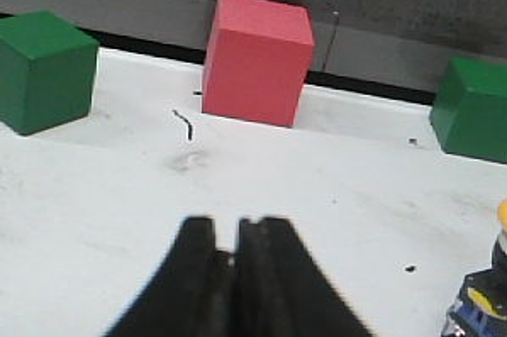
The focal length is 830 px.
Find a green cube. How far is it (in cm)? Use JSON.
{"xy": [34, 70], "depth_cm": 43.8}
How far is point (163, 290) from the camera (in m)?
0.097
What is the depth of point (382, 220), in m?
0.457
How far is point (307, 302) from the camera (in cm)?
9.4
